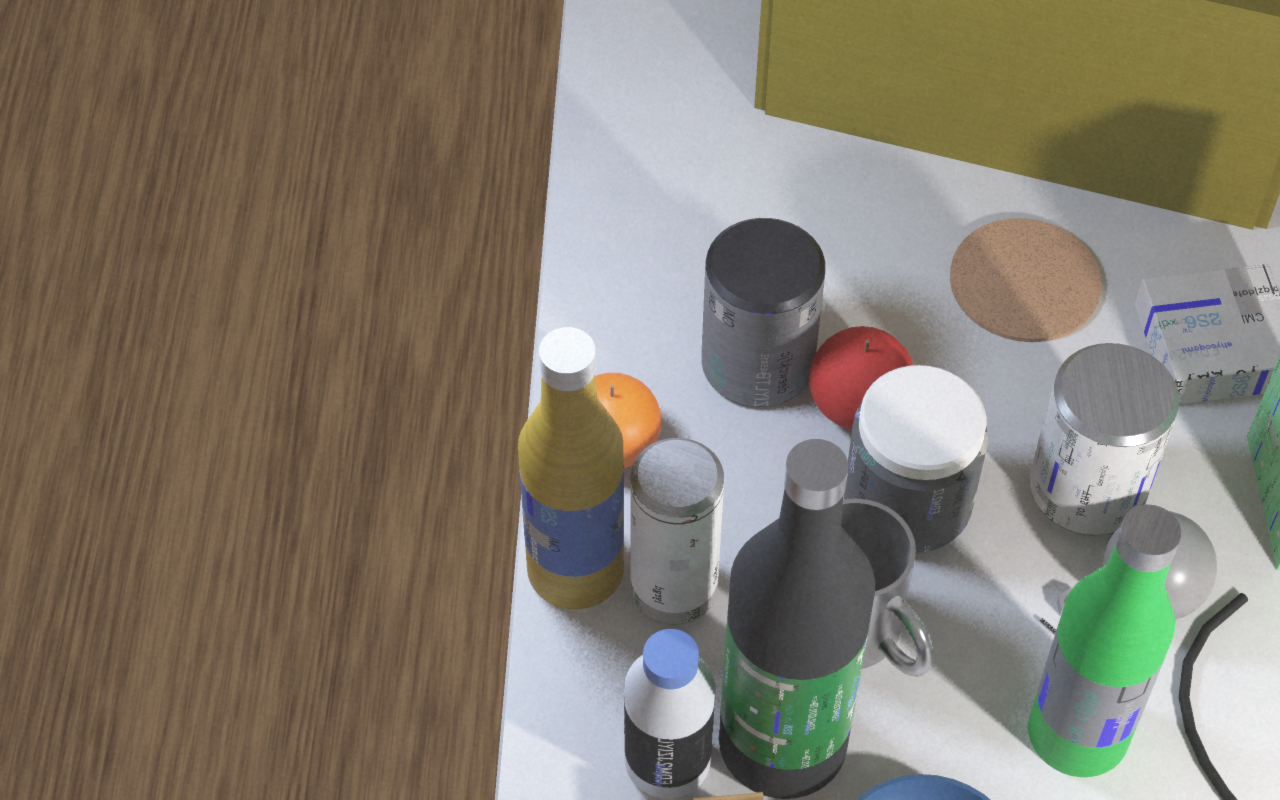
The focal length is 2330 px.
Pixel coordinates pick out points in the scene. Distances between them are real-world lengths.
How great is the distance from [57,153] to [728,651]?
1582 mm

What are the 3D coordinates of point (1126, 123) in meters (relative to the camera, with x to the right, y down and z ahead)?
(0.321, -0.183, 1.539)

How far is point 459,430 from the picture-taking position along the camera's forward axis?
2410 mm

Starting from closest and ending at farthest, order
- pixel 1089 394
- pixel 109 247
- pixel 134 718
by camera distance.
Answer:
pixel 1089 394, pixel 134 718, pixel 109 247

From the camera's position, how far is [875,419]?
1.379m

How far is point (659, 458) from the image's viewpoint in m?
1.321

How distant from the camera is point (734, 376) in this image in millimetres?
1476

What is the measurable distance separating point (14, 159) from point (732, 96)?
123.0cm

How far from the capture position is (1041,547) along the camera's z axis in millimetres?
1445

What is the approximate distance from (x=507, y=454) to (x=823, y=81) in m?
0.884

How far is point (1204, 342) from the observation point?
149.6 centimetres

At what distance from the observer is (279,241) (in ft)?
8.359

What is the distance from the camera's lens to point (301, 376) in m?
2.448

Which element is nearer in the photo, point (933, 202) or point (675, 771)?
point (675, 771)

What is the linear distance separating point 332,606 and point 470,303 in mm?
390

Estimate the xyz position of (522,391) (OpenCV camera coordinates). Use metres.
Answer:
(-0.123, -0.009, 2.438)
